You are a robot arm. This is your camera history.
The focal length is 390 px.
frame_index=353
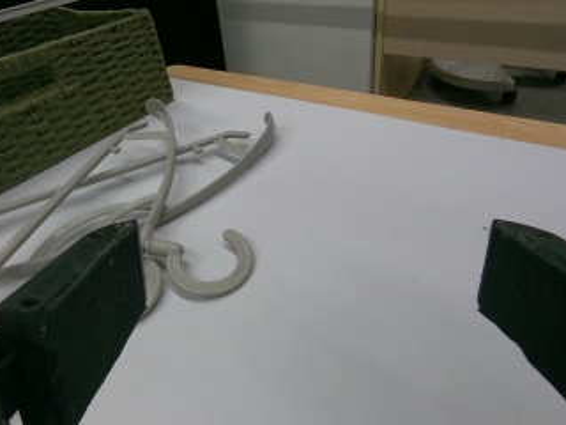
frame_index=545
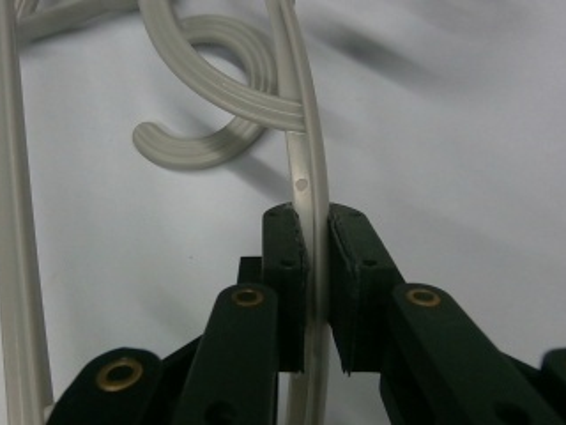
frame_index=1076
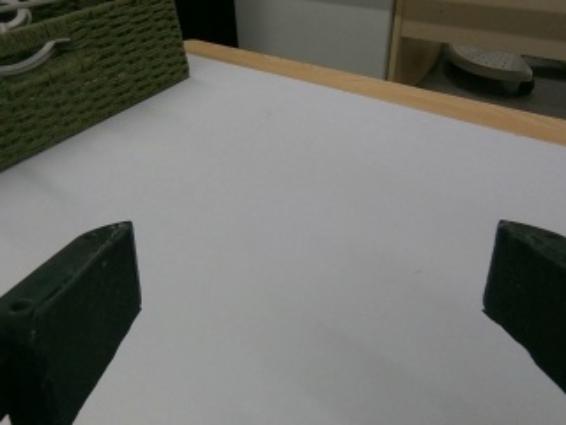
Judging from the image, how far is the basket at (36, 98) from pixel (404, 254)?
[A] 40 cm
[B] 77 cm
A

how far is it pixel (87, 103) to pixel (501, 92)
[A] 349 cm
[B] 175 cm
B

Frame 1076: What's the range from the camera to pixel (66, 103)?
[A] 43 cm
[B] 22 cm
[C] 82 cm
A

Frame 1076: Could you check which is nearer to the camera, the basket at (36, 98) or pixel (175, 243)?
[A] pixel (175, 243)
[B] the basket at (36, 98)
A

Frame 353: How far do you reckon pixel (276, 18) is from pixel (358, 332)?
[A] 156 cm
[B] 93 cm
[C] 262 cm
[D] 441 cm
A

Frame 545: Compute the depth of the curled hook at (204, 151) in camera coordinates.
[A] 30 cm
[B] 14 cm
B

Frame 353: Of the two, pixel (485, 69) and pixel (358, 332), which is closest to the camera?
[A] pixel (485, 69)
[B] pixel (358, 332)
B

